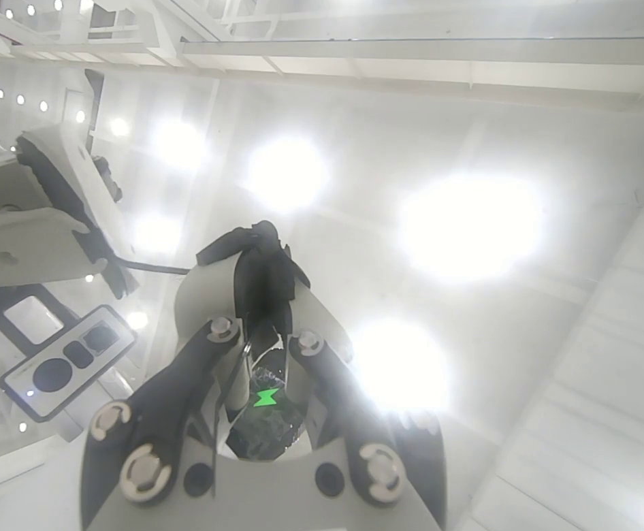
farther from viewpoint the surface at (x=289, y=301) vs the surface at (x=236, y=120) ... surface at (x=236, y=120)
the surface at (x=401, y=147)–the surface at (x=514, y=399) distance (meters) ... 2.0
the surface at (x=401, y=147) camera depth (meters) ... 2.6
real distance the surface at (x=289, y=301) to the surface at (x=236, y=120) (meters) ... 3.6
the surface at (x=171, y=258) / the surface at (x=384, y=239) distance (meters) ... 2.6
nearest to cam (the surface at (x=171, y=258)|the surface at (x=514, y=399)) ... surface at (x=514, y=399)
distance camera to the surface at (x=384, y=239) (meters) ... 2.6
